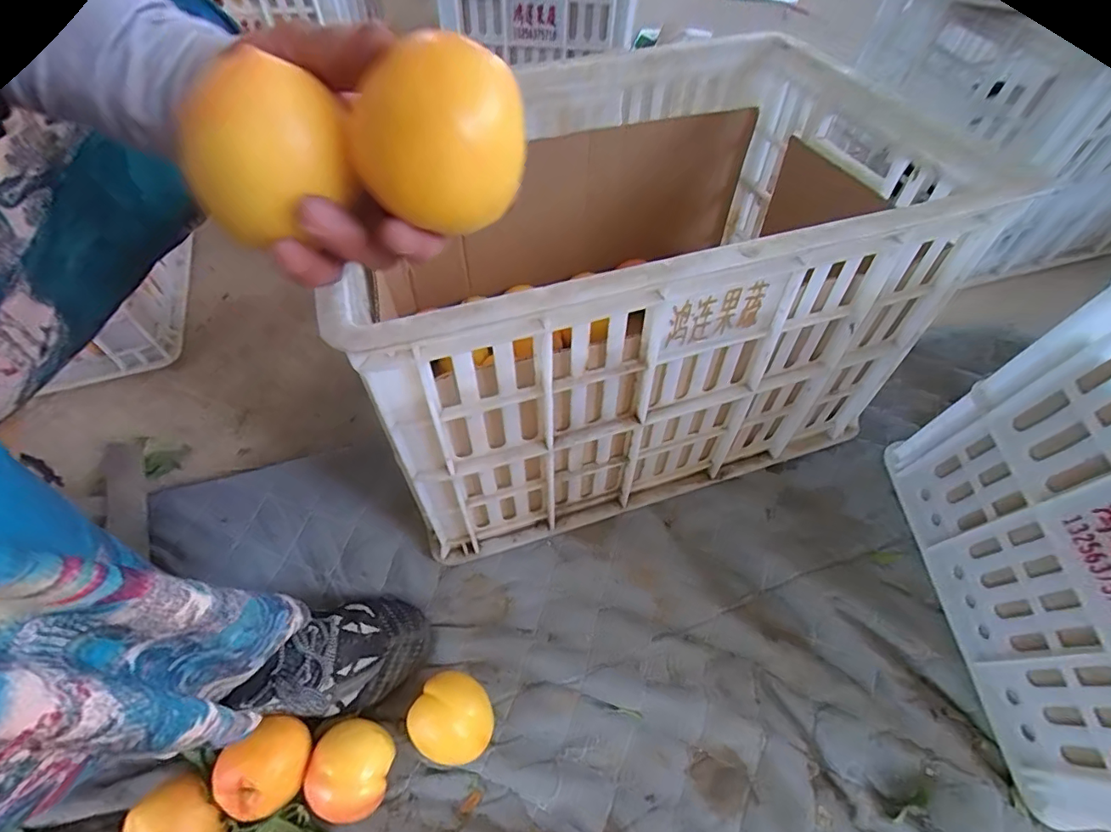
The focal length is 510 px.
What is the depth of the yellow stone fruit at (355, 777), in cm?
40.5
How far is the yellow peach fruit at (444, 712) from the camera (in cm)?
42.3
